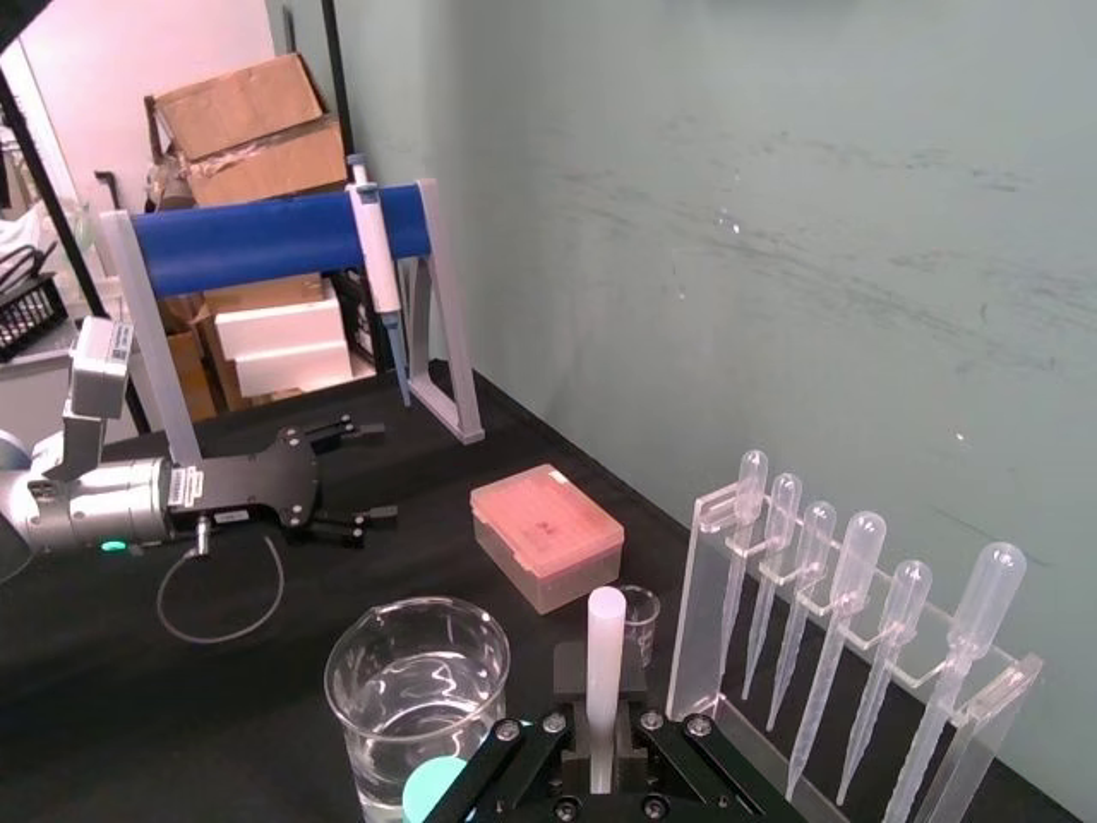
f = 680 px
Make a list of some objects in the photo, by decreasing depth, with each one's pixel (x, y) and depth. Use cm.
1. cardboard box: [185, 350]; 214.5 cm
2. white box: [312, 367]; 181.3 cm
3. cardboard box: [302, 288]; 177.2 cm
4. white box: [252, 331]; 172.9 cm
5. cardboard box: [300, 158]; 171.3 cm
6. cardboard box: [203, 119]; 160.7 cm
7. black plastic basket: [35, 307]; 119.6 cm
8. plastic transfer pipette: [364, 194]; 61.8 cm
9. small clear glass cup: [641, 604]; 49.4 cm
10. small clear glass cup: [415, 681]; 40.0 cm
11. white micropipette: [751, 484]; 33.7 cm
12. white micropipette: [785, 491]; 31.6 cm
13. white micropipette: [820, 520]; 29.6 cm
14. teal round cap: [434, 777]; 28.8 cm
15. plastic transfer pipette: [861, 549]; 27.7 cm
16. plastic transfer pipette: [911, 582]; 26.2 cm
17. clear acrylic pipette rack: [996, 686]; 25.7 cm
18. plastic transfer pipette: [1000, 568]; 23.9 cm

